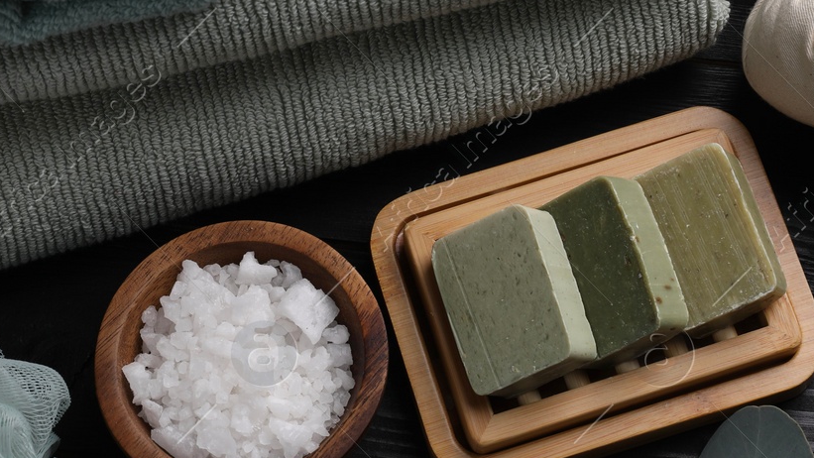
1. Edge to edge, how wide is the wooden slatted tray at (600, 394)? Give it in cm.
13.9 centimeters.
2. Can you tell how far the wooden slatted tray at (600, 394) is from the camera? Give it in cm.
57.2 centimeters.
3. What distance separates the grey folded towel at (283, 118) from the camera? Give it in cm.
57.4 centimeters.
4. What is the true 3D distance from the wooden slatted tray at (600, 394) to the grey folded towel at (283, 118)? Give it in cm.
13.9 centimeters.
